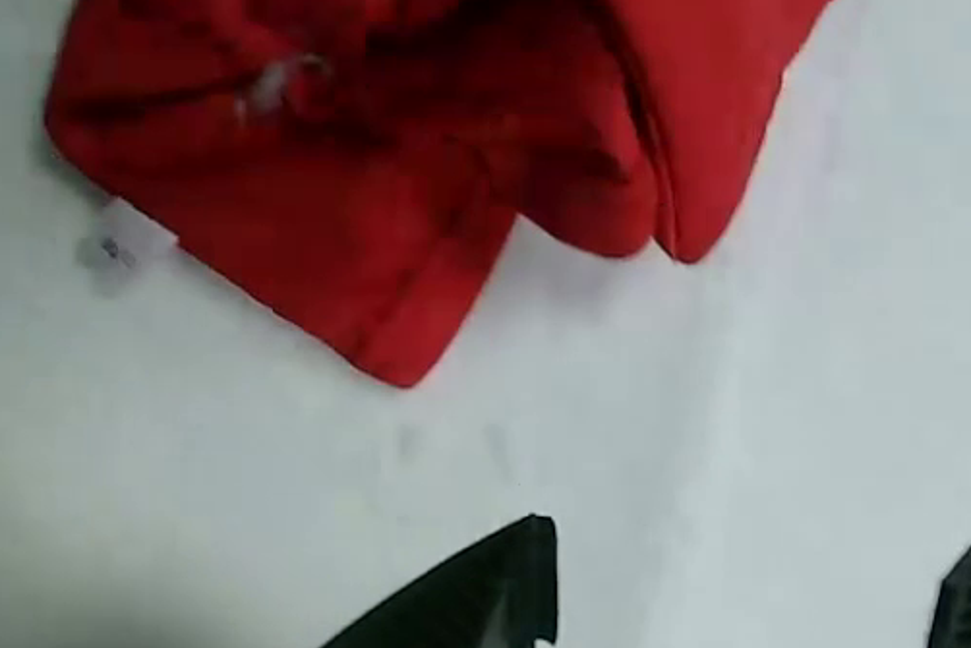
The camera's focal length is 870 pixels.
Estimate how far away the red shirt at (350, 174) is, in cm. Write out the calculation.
True size ≈ 15.2 cm
Edge pixels: (84, 174), (749, 174)
Size in pixels = 749 − 84 = 665 px
Depth = focal length × true size ÷ size in pixels = 870 × 15.2 ÷ 665 = 19.9 cm
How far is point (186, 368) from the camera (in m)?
0.215
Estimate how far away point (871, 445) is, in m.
0.243
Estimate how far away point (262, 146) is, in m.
0.205
